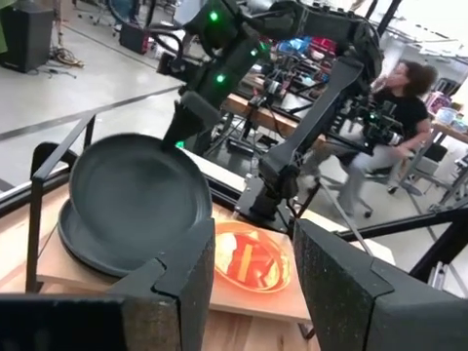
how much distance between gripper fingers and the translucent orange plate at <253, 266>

The distance separating the translucent orange plate at <253, 266> from the fingertips is 40.8 centimeters.

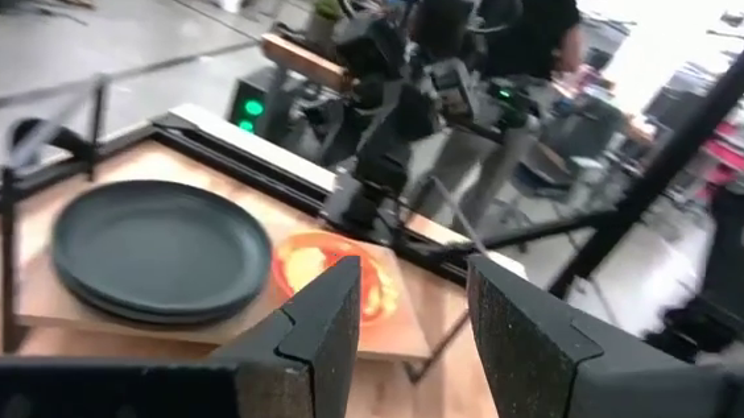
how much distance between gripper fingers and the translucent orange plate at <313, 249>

The distance separating the translucent orange plate at <313, 249> from the fingertips is 43.9 centimeters.

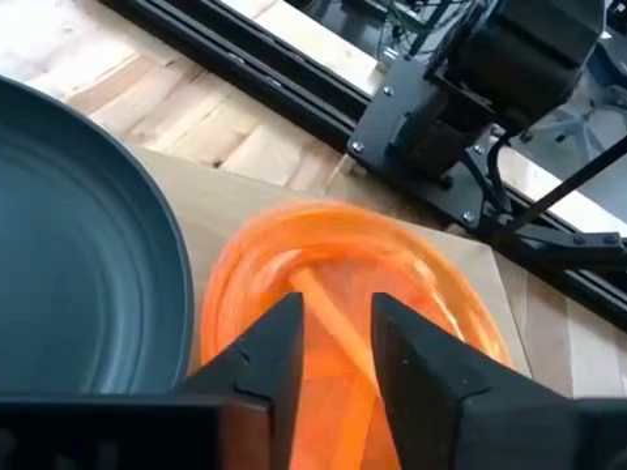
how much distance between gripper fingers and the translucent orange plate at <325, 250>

The distance separating the translucent orange plate at <325, 250> from the fingertips is 8.5 centimeters.

